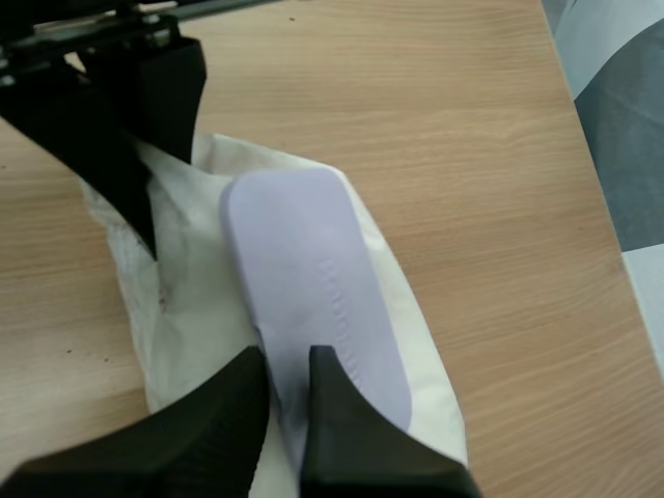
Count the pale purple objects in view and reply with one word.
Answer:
One
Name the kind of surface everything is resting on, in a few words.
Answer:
A light wood-grain surface
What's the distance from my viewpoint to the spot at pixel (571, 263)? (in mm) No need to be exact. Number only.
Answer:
297
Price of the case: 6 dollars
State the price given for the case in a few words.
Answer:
6 dollars
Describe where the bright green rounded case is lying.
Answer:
The rounded case is pale lavender, not bright green, and it is lying on a white cloth or bag.
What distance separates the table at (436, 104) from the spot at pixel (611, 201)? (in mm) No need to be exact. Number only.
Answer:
170
